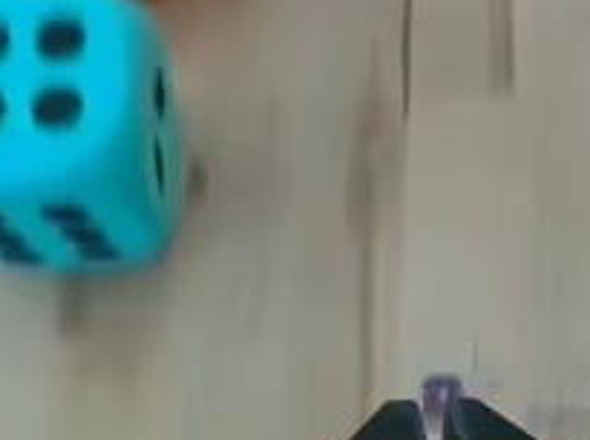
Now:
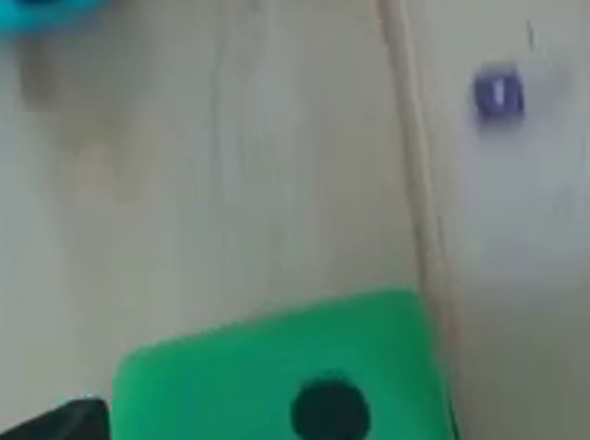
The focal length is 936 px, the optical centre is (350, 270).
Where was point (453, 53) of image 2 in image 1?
[412, 357]
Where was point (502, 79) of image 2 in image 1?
[447, 384]
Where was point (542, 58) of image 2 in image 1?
[480, 374]
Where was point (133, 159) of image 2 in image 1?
[138, 393]
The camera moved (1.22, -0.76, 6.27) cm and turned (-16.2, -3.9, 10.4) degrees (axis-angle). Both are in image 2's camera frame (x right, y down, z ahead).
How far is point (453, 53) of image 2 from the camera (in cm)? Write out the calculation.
Match in image 1: (412, 357)
Lens distortion: small
With the camera's turn undone = (412, 357) rotated by (16.2, 3.9, -10.4) degrees = (469, 72)
Parallax in y = 72 − 53 = 19 px
Pixels from centre = 72 − 270 = -198 px
Depth = (focal length × move down − pixels from centre × move ahead) ÷ parallax = (936 × (-0.76) − (-198) × 6.27) ÷ 19 = (-711.36 − (-1241.46)) ÷ 19 = 530.1 ÷ 19 = 27.9 cm
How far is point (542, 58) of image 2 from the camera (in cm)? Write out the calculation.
Match in image 1: (480, 374)
Lens distortion: small
With the camera's turn undone = (480, 374) rotated by (16.2, 3.9, -10.4) degrees = (540, 76)
Parallax in y = 76 − 58 = 18 px
Pixels from centre = 76 − 270 = -194 px
Depth = (focal length × move down − pixels from centre × move ahead) ÷ parallax = (936 × (-0.76) − (-194) × 6.27) ÷ 18 = (-711.36 − (-1216.38)) ÷ 18 = 505.02 ÷ 18 = 28.1 cm
